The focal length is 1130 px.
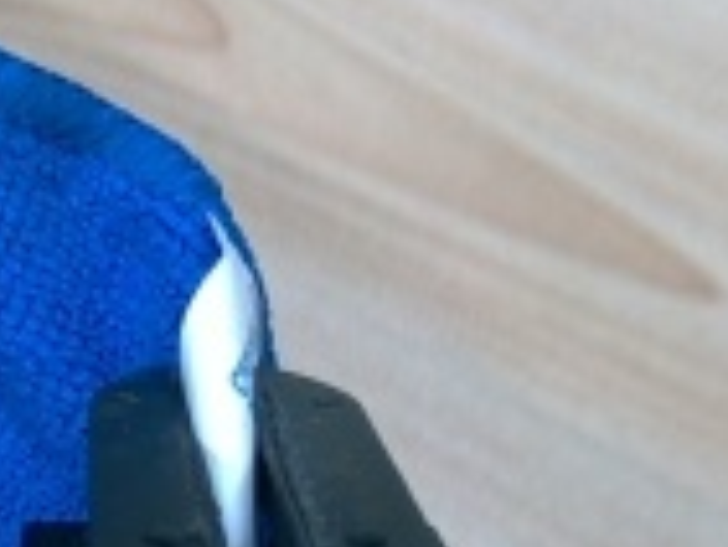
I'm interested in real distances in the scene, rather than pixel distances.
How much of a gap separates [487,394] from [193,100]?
0.057m

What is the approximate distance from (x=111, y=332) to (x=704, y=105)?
89 mm

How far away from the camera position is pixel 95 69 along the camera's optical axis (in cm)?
15.8

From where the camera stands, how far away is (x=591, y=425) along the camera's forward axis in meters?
0.138

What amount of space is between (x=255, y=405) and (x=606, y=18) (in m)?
0.094

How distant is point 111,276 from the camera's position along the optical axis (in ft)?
0.360

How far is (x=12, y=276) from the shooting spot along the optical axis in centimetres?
11.2

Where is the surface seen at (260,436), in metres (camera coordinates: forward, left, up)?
(0.092, 0.009, -0.013)

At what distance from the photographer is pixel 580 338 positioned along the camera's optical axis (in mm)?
143

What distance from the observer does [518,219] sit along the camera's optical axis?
15.1 centimetres

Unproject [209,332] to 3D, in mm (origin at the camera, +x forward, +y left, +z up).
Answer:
(95, 13, -5)

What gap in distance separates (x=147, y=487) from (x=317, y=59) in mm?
93

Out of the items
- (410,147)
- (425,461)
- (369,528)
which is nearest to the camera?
(369,528)

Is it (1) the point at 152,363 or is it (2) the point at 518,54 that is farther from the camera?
(2) the point at 518,54

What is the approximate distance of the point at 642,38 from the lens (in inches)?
6.52

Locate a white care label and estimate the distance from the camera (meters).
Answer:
[219, 379], 0.093 meters

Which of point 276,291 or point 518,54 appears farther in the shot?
point 518,54

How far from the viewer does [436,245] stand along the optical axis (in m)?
0.148
